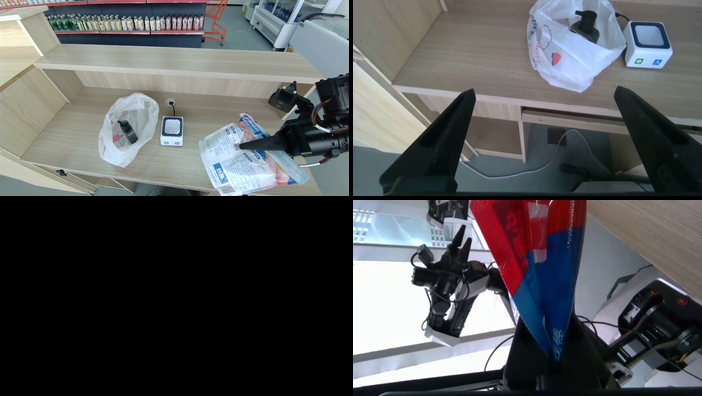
does the camera sit more than 22 centimeters from the pale wood-grain checkout counter at (x=473, y=54)
Format: JSON
Answer: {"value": true}
How far is the point at (x=503, y=92) located from the pale wood-grain checkout counter at (x=473, y=54) in cm? Format: JSON
Answer: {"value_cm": 15}
Report the depth value at the point at (x=672, y=58). In cm, please. Format: JSON
Answer: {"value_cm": 49}
Not the pixel distance, the real one: how far is the point at (x=436, y=90) from the point at (x=570, y=90) in cm? Format: JSON
Answer: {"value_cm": 31}
